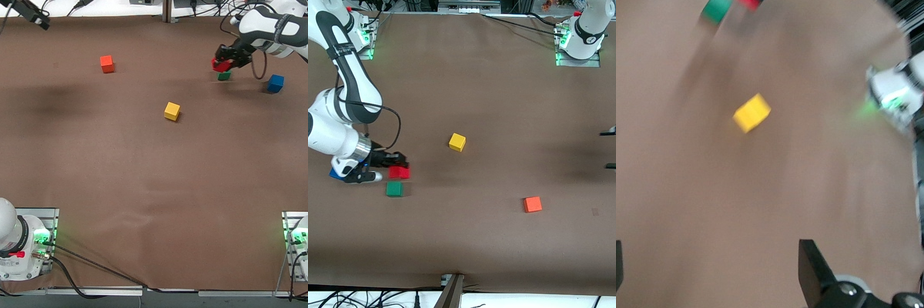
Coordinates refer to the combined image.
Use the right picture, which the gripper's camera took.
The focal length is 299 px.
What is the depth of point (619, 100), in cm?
54.9
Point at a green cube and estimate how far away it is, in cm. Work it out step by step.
Location: (717, 6)
Edges: (708, 0), (726, 13)
Size in pixels = sqrt((726 - 708)^2 + (13 - 0)^2) = 22 px
Actual size ≈ 5.1 cm
Depth = focal length * actual size / size in pixels = 299 * 5.1 / 22 = 69.3 cm
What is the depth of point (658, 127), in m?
0.57
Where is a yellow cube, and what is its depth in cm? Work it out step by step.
Location: (751, 112)
Edges: (737, 124), (766, 101)
Size in pixels = sqrt((766 - 737)^2 + (124 - 101)^2) = 37 px
Actual size ≈ 8.2 cm
Depth = focal length * actual size / size in pixels = 299 * 8.2 / 37 = 66.3 cm
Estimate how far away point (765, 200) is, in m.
0.64
